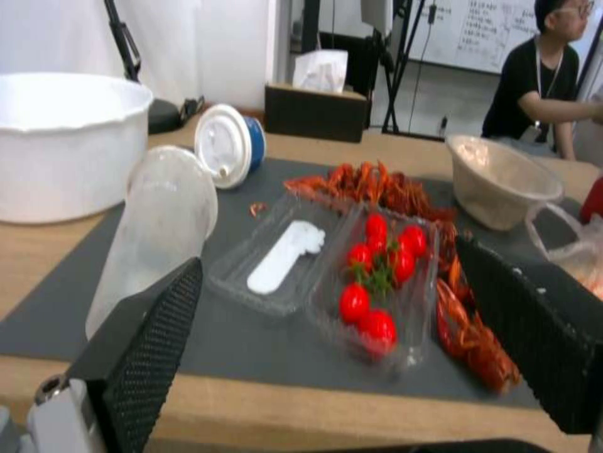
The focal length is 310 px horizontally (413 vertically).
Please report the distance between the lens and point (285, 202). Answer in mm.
442
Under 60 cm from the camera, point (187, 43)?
No
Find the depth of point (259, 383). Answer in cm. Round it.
24
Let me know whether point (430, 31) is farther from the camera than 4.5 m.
No
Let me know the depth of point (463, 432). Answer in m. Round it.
0.23
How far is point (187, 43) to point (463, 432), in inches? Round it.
32
